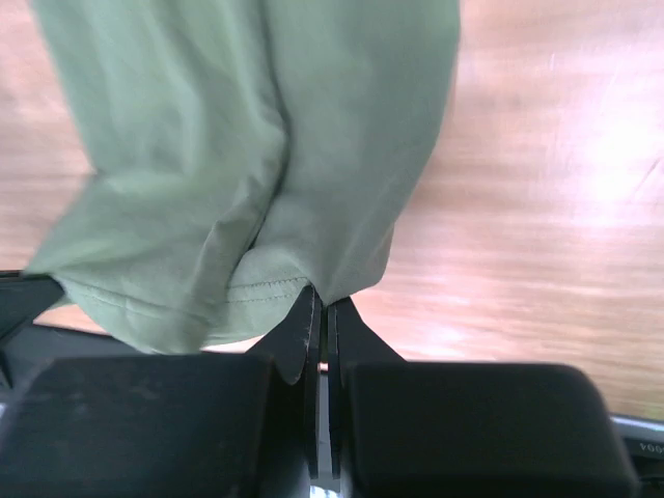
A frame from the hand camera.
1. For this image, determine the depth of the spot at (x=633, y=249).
roughly 17.5 centimetres
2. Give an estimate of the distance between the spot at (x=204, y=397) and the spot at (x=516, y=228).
roughly 18.3 centimetres
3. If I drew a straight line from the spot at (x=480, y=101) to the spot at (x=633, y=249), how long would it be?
roughly 9.3 centimetres
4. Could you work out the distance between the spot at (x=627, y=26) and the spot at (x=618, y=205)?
roughly 6.9 centimetres
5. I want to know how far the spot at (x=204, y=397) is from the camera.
roughly 3.3 centimetres
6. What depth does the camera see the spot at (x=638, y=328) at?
roughly 18.7 centimetres
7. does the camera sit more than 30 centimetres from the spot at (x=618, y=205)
nope
